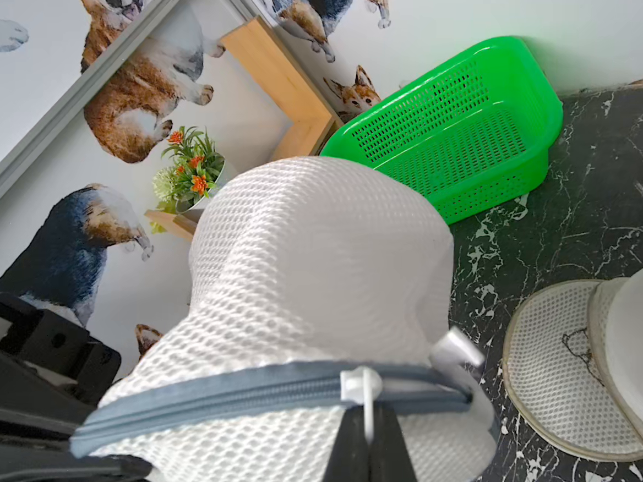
Pixel (x=210, y=43) lies at roughly 0.792 metres from the camera.
The distance from the camera to pixel (x=21, y=157) is 0.640 metres.
Along the optical axis, pixel (x=603, y=433) lies beyond pixel (x=249, y=398) by 0.202 metres.
The estimated depth of pixel (x=43, y=166) from the camera is 0.676 metres.
Between pixel (x=603, y=433) and pixel (x=43, y=166), the distance is 0.843 metres.
